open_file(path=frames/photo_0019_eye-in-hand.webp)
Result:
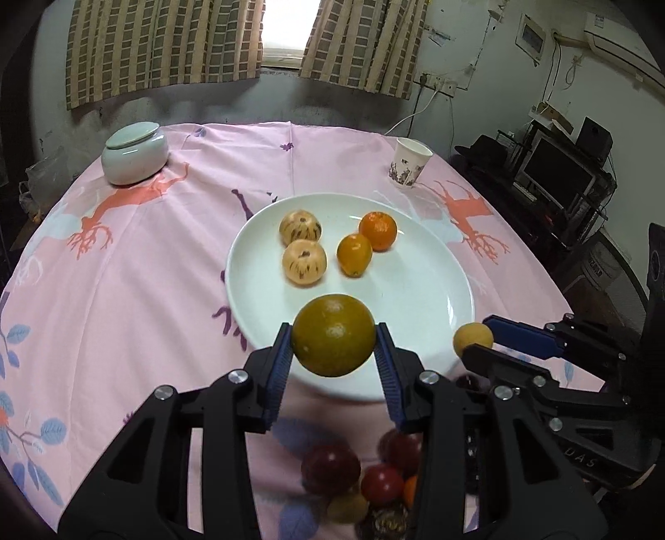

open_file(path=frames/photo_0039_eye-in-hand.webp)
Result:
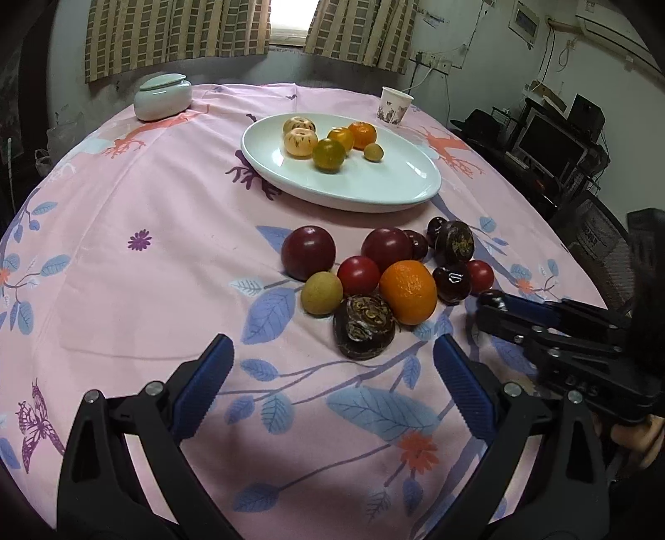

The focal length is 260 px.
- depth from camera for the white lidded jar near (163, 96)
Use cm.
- 34.0cm
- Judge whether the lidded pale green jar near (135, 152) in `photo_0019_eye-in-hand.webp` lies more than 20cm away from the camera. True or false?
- true
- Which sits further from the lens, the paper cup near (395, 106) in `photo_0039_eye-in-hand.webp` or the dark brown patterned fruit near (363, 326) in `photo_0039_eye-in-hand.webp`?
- the paper cup
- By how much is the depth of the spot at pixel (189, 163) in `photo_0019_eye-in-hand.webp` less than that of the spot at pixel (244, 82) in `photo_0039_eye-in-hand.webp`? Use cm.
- 52.3cm
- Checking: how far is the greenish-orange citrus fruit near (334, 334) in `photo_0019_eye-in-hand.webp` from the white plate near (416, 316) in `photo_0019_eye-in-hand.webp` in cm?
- 17.4cm
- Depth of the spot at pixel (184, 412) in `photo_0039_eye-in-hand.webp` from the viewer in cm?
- 6.2cm
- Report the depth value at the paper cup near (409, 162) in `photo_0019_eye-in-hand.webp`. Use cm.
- 41.2cm
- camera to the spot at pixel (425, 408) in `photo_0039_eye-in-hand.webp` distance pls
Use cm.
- 13.2cm
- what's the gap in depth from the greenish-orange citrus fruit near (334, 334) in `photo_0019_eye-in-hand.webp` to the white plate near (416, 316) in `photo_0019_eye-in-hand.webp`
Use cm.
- 14.9cm
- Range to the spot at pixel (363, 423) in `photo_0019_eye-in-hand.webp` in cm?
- 17.3cm
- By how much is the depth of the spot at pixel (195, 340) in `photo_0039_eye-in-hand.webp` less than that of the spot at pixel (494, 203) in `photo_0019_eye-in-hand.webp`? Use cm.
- 83.4cm
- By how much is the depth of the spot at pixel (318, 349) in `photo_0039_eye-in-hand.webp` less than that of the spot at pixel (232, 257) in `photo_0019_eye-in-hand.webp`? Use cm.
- 6.8cm
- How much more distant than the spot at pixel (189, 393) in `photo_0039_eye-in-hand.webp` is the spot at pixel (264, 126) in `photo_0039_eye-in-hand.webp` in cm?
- 23.9cm
